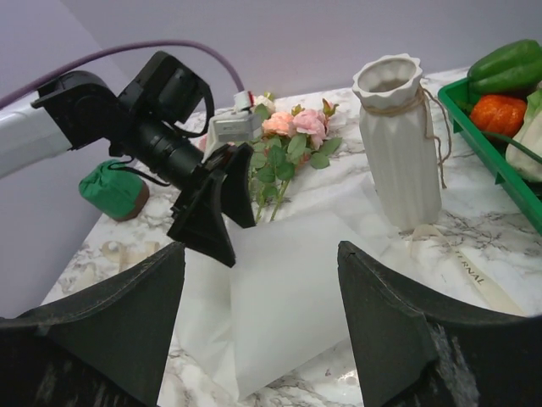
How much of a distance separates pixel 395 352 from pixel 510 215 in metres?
0.465

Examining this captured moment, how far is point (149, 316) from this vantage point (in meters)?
0.106

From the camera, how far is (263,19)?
2.309 ft

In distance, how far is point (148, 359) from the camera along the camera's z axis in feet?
0.346

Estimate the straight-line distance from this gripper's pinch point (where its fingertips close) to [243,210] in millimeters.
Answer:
328

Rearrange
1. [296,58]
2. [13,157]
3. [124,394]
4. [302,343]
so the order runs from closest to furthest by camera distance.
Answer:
[124,394], [13,157], [302,343], [296,58]

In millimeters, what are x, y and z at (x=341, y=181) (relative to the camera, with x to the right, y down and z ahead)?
(123, -42, 600)

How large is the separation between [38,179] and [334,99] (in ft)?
2.353

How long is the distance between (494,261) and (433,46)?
17.55 inches

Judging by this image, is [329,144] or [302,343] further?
[329,144]

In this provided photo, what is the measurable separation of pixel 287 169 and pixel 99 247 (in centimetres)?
50.5

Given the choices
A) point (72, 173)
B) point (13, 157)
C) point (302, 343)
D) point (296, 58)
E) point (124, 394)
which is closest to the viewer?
point (124, 394)

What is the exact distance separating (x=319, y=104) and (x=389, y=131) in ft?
1.464

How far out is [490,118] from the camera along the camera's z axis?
0.472m

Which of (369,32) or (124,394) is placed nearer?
(124,394)

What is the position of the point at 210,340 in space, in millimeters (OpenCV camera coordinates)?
(-89, 191, 470)

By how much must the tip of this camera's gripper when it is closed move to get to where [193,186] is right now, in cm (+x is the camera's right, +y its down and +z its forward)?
(-8.5, -4.2, 23.1)

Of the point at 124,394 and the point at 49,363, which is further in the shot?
the point at 124,394

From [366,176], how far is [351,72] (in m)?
0.295

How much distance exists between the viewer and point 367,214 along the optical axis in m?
0.537

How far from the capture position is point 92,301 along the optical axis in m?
0.084

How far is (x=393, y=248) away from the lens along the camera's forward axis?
0.482 m

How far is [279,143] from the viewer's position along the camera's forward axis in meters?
0.688

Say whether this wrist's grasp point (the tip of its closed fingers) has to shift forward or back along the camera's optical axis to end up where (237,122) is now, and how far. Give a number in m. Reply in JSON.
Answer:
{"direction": "forward", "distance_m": 0.203}

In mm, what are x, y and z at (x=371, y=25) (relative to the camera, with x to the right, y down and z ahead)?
(192, -352, 647)

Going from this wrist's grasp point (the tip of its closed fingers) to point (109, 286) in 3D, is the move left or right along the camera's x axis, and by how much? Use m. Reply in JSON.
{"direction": "left", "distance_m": 0.041}

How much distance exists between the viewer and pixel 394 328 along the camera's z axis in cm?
7.8
